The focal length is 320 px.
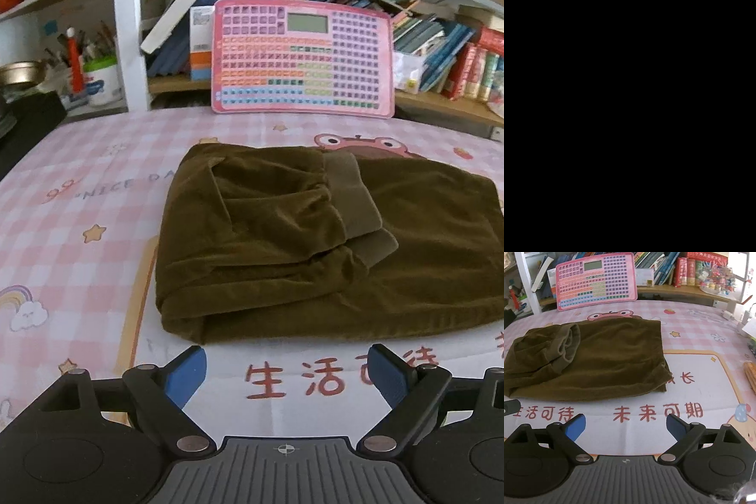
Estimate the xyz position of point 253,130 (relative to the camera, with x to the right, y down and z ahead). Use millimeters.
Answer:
(0, -174, 437)

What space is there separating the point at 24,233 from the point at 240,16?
0.450 m

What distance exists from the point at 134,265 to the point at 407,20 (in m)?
0.627

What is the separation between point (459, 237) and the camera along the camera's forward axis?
0.830ft

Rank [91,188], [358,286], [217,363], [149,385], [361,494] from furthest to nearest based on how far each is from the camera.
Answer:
[91,188]
[358,286]
[217,363]
[149,385]
[361,494]

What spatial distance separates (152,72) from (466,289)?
2.081ft

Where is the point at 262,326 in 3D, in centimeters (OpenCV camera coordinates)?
(0.6, 4.7, 19.8)

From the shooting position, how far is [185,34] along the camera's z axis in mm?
481

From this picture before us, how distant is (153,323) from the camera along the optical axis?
21.7cm

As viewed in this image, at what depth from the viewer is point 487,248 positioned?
240 mm

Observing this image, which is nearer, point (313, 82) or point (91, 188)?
point (91, 188)

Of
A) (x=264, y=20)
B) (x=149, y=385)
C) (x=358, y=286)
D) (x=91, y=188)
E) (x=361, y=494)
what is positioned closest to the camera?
(x=361, y=494)

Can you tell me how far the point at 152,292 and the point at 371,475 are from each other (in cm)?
21.5

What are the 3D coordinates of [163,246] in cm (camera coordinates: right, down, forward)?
(-6.0, -0.5, 21.0)

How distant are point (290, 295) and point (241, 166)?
11.2 cm

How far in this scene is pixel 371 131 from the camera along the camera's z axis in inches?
17.74

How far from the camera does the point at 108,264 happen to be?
0.259 metres

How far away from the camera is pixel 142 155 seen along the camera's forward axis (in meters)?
0.395

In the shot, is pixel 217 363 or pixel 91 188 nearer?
pixel 217 363

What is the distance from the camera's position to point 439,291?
21.5cm

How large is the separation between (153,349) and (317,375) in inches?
4.31

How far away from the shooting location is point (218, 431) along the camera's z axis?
0.537ft
